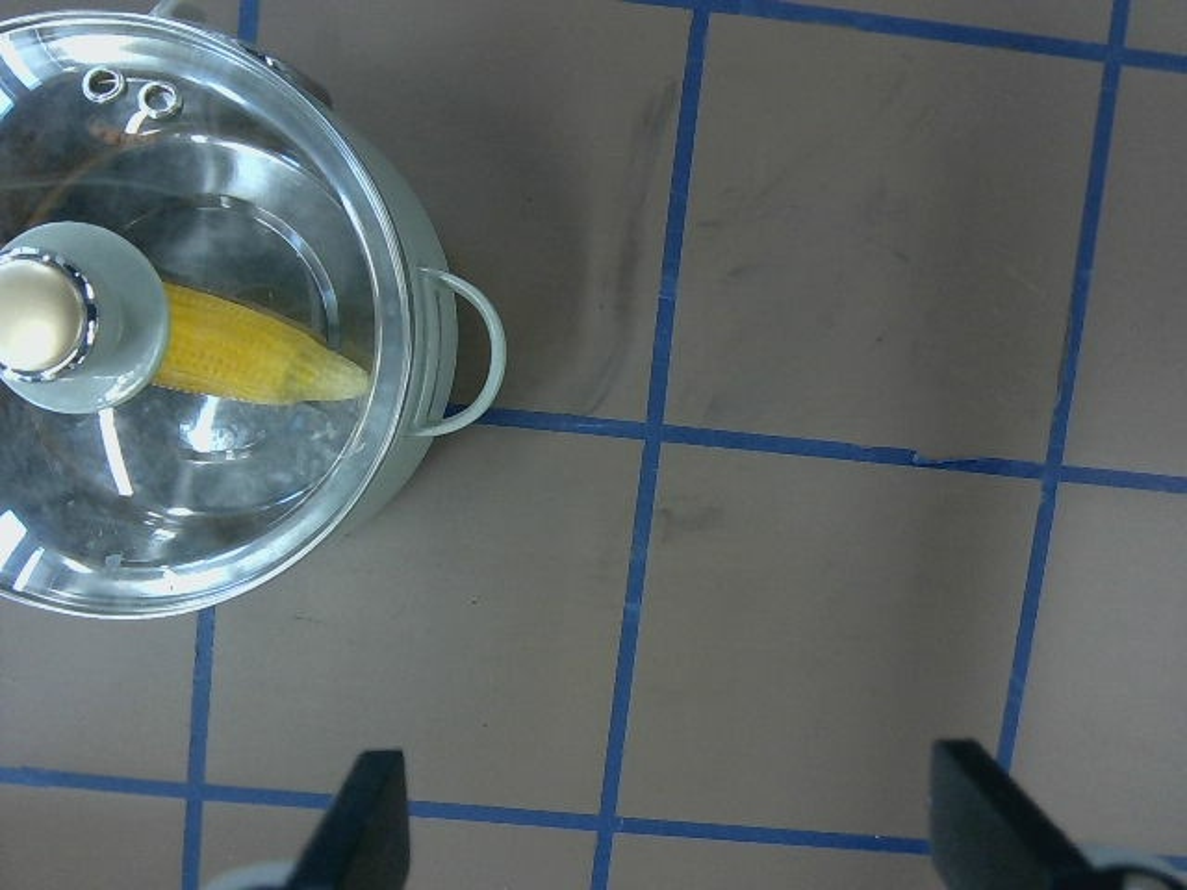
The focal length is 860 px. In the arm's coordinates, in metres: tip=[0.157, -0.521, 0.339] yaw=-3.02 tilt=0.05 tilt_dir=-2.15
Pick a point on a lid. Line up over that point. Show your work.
Lid: pixel (242, 151)
Going straight down, the gripper lands at: (601, 516)
Error right in the image ≈ -0.163 m
Error up in the image ≈ 0.183 m
Image right, in the arm's axes = (cos(yaw), sin(yaw)) = (cos(-3.02), sin(-3.02)) = (-0.993, -0.121)
Image up, in the arm's axes = (-sin(yaw), cos(yaw)) = (0.121, -0.993)
Move = error right * image right + error up * image up = -0.163 * (-0.993, -0.121) + 0.183 * (0.121, -0.993) = (0.184, -0.162) m
Target = tip + move = (0.157, -0.521) + (0.184, -0.162) = (0.341, -0.683) m
Distance to move = sqrt(0.184^2 + (-0.162)^2) = 0.245 m
Lined up before the move (within 0.02 m)? 0.245 >= 0.02, so no
